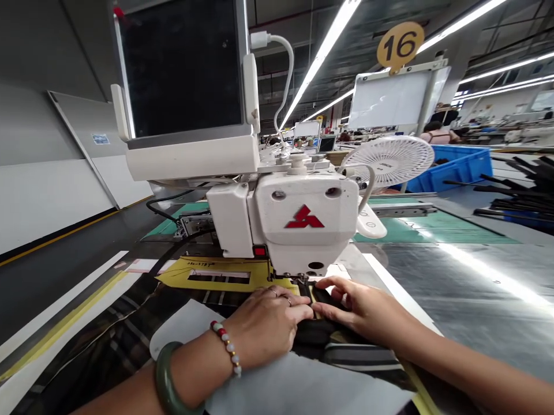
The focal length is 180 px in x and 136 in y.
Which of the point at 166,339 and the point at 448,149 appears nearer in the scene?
the point at 166,339

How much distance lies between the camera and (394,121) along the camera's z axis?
2.766 ft

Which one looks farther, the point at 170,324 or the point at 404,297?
the point at 404,297

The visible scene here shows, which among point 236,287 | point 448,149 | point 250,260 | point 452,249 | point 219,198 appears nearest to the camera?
point 219,198

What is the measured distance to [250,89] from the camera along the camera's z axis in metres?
0.174

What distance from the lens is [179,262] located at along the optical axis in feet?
1.219

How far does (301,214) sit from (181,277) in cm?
30.9

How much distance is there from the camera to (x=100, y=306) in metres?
0.253

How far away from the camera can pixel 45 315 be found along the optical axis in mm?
229

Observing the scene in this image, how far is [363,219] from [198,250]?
339 millimetres

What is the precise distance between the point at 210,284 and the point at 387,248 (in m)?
0.393

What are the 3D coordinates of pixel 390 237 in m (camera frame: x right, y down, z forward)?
(0.270, 0.099, 0.545)

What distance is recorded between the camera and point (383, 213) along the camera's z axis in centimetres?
58.5

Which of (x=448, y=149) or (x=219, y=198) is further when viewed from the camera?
(x=448, y=149)

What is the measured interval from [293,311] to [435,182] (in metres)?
1.393

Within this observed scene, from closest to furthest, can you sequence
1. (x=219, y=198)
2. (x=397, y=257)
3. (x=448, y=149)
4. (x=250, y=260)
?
(x=219, y=198) → (x=250, y=260) → (x=397, y=257) → (x=448, y=149)

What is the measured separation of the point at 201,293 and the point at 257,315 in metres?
0.145

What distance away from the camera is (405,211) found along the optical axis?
58.0cm

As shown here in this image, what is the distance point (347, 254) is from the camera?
1.439 ft

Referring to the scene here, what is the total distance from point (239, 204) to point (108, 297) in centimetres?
35.9

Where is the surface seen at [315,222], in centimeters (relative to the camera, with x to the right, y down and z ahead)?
(3.6, 2.1, 20.6)

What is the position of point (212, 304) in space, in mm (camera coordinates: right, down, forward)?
(-105, 212, 284)

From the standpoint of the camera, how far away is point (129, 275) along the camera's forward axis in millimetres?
328
